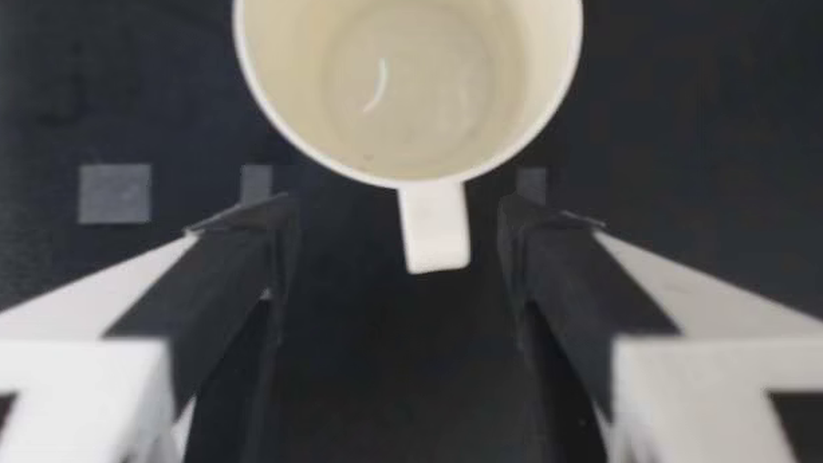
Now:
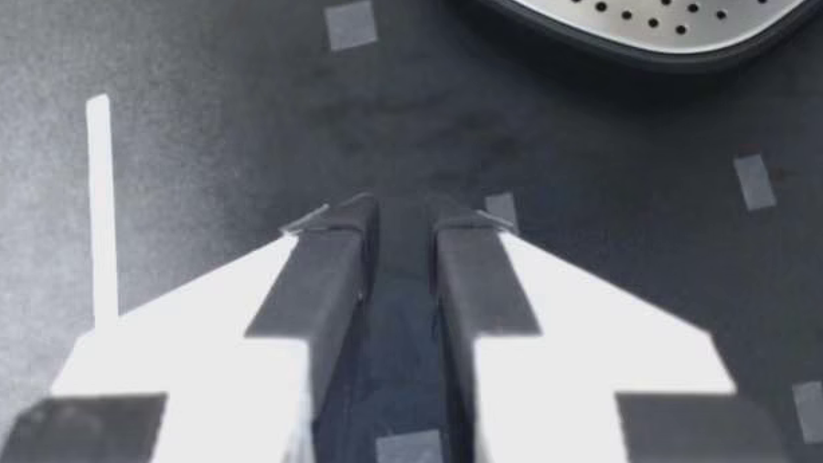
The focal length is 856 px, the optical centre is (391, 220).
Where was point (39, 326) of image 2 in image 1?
out of view
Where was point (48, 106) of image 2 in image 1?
out of view
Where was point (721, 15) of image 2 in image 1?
out of view
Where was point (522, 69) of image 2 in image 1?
out of view
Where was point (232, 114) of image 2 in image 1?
out of view
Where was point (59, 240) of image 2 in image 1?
out of view
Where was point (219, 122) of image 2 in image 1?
out of view
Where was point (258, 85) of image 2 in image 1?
out of view
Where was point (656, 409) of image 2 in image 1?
on the gripper
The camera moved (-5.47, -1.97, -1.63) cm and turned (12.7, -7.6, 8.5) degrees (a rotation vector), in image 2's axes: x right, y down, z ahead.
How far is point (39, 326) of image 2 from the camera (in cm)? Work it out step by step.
Match in image 1: out of view, so can't triangulate
Depth by eye: about 32.8 cm
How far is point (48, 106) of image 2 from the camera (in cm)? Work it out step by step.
Match in image 1: out of view, so can't triangulate
Depth by eye: about 35.1 cm
